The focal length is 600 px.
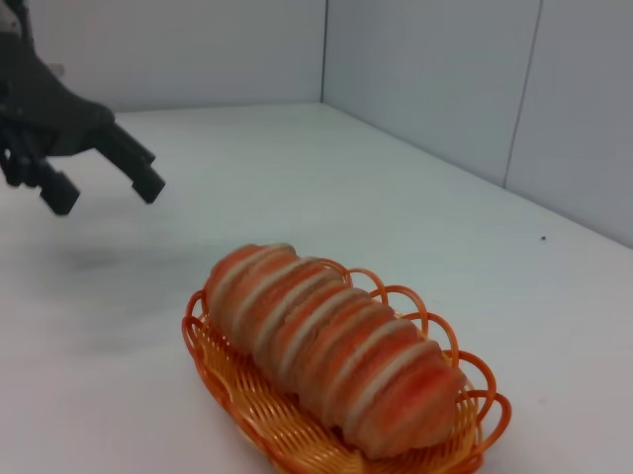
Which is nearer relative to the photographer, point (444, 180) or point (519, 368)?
point (519, 368)

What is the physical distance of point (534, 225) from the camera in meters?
0.538

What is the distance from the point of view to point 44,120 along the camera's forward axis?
1.093 ft

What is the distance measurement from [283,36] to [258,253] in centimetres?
62.7

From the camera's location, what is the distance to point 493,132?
2.017ft

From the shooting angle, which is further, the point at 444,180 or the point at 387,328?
the point at 444,180

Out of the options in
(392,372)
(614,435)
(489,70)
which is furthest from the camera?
(489,70)

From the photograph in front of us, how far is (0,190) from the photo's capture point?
21.56 inches

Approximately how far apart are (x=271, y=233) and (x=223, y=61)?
1.414 feet

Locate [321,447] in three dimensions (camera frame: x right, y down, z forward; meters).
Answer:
(0.000, 0.091, 0.262)

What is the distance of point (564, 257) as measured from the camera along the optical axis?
48.2cm

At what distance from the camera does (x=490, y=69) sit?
0.601 m

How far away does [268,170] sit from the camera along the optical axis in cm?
63.7

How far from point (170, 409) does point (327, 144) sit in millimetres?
487

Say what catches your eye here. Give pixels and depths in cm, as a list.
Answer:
- basket [238, 400]: 27.4 cm

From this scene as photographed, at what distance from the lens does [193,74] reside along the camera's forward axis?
83.1 cm

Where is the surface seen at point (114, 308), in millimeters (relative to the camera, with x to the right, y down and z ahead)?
(-132, 44, 381)

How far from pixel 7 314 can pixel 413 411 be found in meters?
0.261
